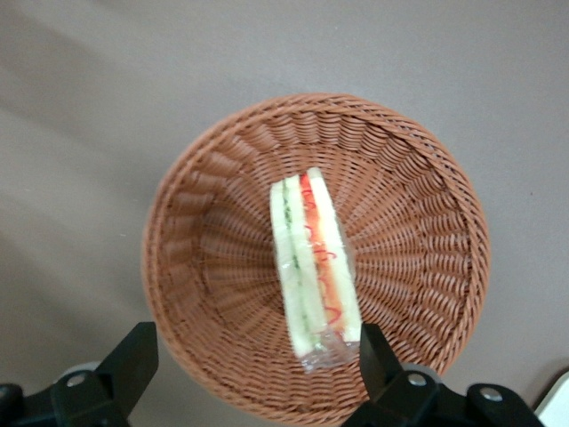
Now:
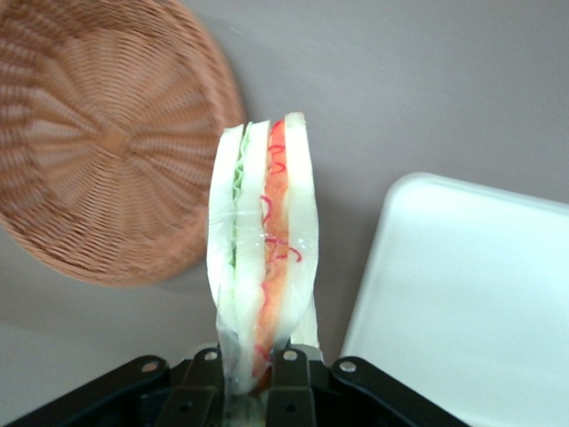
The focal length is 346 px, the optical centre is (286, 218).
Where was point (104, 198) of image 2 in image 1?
[268, 310]
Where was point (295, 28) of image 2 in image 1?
[523, 200]
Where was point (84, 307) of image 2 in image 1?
[188, 408]
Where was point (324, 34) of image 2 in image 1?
[548, 213]
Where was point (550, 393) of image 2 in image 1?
out of view
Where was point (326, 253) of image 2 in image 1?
hidden
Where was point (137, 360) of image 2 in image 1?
on the gripper
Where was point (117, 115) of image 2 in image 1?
hidden
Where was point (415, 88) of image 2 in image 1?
out of view
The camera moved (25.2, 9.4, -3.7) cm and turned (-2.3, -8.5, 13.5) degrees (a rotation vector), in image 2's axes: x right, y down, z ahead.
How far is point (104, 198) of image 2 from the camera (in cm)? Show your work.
Same point in image 1: (268, 310)
Lens distortion: small
Corrected for the turn = (268, 310) rotated by (2.3, 8.5, -13.5) degrees = (339, 292)
Disparity in x = 339 - 104 = 235 px
Pixels from centre = 339 - 286 = 53 px
Depth = (focal length · move right - pixels from centre · move ahead) / disparity = (346 · 25.2 - 53 · (-3.7)) / 235 = (8719.2 - (-196.1)) / 235 = 8915.3 / 235 = 37.9 cm
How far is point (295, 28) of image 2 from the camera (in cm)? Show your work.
Same point in image 1: (523, 200)
Lens distortion: small
Corrected for the turn = (523, 200) rotated by (2.3, 8.5, -13.5) degrees = (595, 114)
Disparity in x = 595 - 295 = 300 px
Pixels from centre = 595 - 286 = 309 px
Depth = (focal length · move right - pixels from centre · move ahead) / disparity = (346 · 25.2 - 309 · (-3.7)) / 300 = (8719.2 - (-1143.3)) / 300 = 9862.5 / 300 = 32.9 cm
